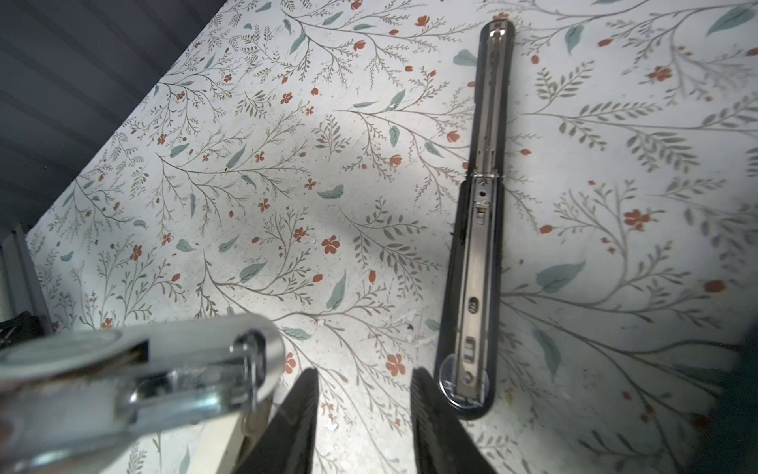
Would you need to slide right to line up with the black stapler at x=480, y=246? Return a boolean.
true

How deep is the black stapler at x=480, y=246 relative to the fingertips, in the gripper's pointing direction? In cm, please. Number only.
8.6

